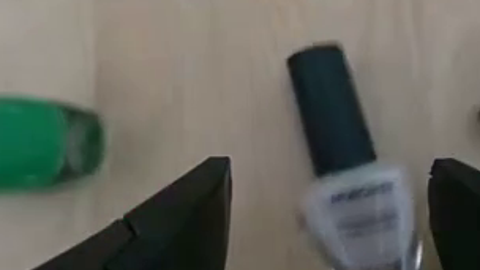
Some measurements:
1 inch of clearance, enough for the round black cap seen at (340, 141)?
Yes
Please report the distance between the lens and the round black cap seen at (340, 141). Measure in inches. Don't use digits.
Five inches
